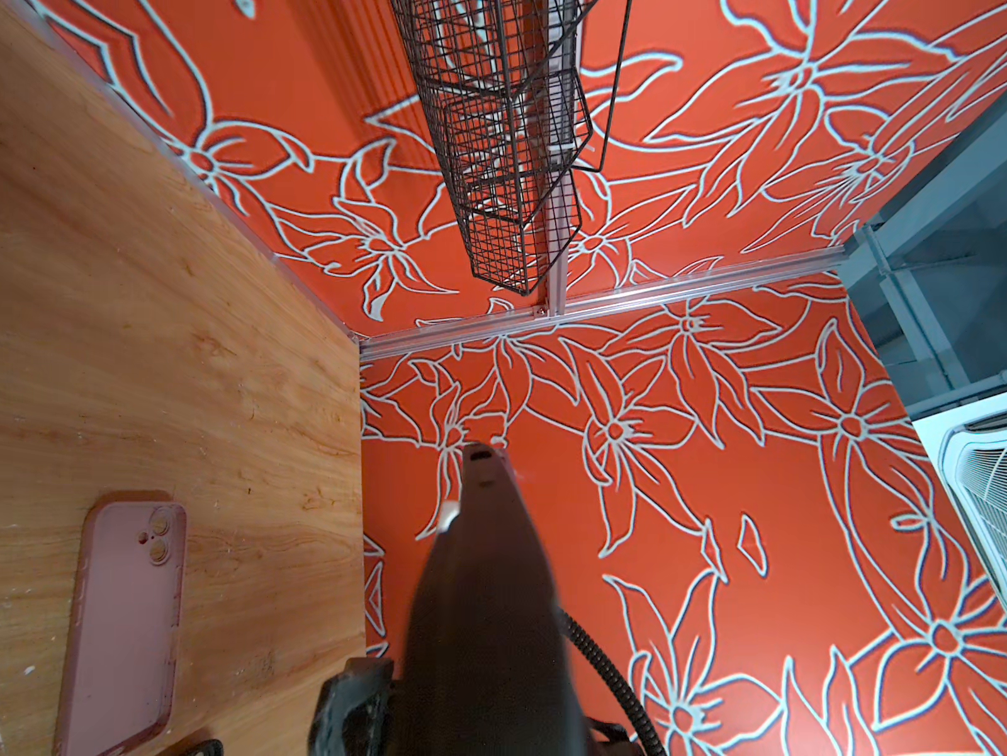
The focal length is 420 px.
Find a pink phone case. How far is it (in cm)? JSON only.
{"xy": [118, 683], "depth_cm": 28.3}
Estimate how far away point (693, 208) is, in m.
0.636
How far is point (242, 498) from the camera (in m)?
0.431
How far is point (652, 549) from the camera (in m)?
0.702
